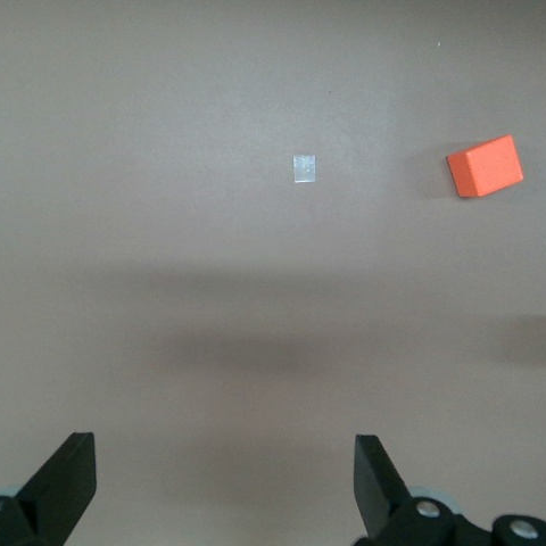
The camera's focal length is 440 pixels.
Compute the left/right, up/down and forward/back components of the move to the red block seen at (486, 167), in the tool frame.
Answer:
right by 25.0cm / up by 15.0cm / forward by 30.3cm
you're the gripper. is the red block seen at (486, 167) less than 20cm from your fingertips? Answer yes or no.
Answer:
no
